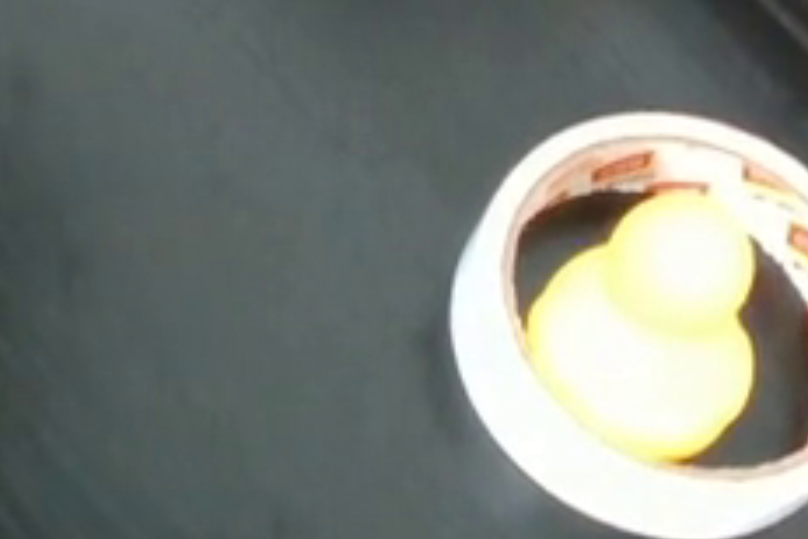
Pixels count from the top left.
Q1. Perspective aside, which is smaller, the yellow duck or the tape roll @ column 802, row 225?
A1. The yellow duck

Q2. Looking at the picture, is the tape roll down or up from the yellow duck? Just say which.
A2. Up

Q3. From the camera's view, does the yellow duck sit to the right or to the left of the tape roll?
A3. Left

